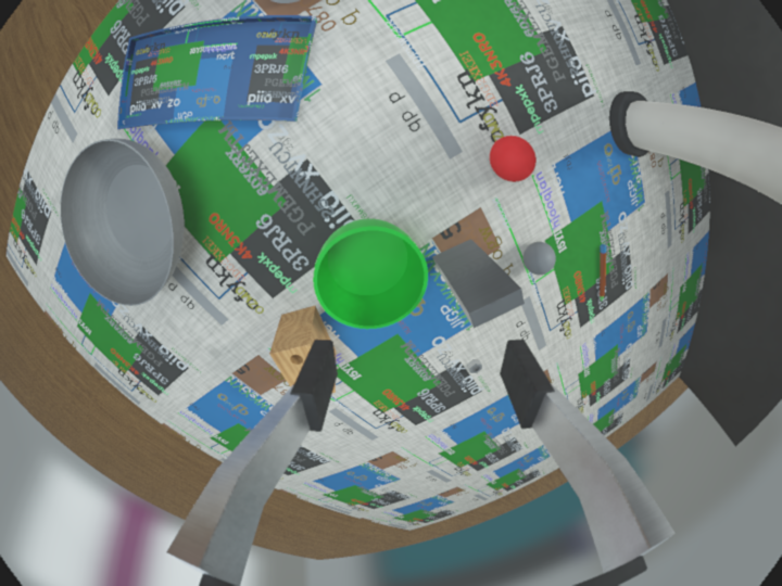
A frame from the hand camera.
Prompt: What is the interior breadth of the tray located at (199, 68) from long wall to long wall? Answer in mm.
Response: 100 millimetres

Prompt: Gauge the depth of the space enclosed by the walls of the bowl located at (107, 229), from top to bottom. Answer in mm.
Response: 56 millimetres

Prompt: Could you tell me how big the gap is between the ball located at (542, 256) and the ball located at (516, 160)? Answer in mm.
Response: 81 millimetres

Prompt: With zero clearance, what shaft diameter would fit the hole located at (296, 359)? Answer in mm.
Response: 14 millimetres

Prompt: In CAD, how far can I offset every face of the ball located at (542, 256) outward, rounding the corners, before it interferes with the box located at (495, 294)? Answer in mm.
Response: 58 millimetres

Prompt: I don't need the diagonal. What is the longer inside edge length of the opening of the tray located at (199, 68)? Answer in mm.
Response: 203 millimetres

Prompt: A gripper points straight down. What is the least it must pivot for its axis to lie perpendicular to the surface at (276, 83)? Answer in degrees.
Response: 0°

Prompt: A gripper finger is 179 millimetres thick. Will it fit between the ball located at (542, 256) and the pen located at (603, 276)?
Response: No

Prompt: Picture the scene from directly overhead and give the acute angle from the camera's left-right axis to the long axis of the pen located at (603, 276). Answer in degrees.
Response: 68°

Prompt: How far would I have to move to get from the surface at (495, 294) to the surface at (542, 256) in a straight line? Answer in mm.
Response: 118 millimetres

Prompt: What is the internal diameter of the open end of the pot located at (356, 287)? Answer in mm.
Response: 97 millimetres

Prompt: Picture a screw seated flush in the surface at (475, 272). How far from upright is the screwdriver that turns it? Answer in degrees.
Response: 90°

